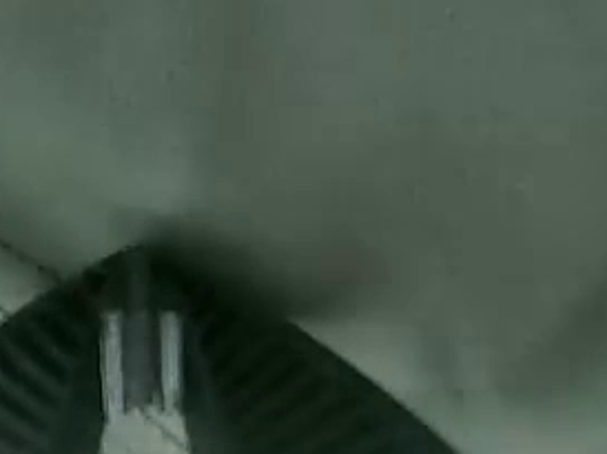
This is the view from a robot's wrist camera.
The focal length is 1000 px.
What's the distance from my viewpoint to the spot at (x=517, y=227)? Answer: approx. 11.8 cm
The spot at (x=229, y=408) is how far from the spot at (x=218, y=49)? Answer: approx. 3.7 cm
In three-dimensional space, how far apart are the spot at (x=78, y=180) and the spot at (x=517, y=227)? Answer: approx. 5.0 cm
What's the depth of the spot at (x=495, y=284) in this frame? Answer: approx. 12.1 cm
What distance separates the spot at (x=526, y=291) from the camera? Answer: approx. 12.2 cm
